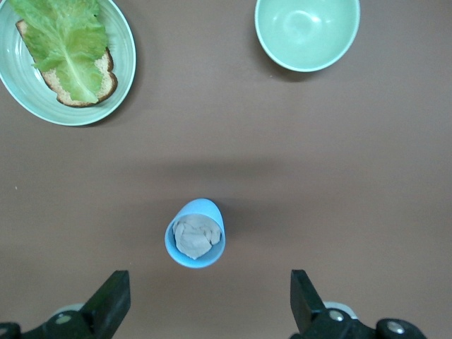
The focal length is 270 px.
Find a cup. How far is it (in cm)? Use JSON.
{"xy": [201, 206], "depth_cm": 38.8}
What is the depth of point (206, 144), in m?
0.432
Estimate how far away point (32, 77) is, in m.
0.400
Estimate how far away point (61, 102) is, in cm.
40.2
